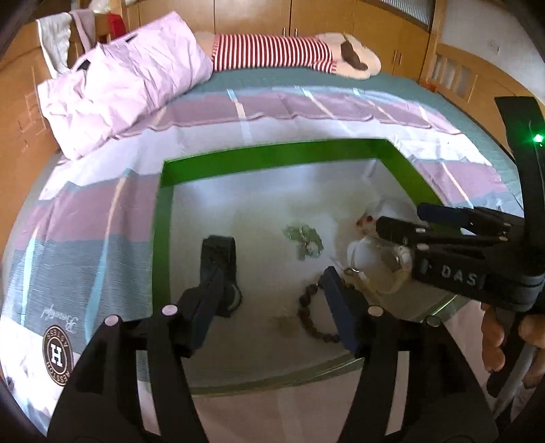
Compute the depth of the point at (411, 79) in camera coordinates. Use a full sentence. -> Looking through the camera, the point at (411, 79) is about 1.039 metres away.
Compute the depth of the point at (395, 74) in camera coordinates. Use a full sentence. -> Looking through the camera, the point at (395, 74) is about 1.018 metres away.
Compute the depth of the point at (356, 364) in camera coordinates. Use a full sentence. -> Looking through the camera, the point at (356, 364) is about 0.143 metres away.
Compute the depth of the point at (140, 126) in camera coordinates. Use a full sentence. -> Looking through the camera, the point at (140, 126) is about 0.389 metres away.
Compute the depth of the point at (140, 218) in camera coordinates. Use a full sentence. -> Looking through the camera, the point at (140, 218) is about 0.233 metres away.
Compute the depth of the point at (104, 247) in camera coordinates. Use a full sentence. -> Looking through the camera, the point at (104, 247) is about 0.201 metres away.
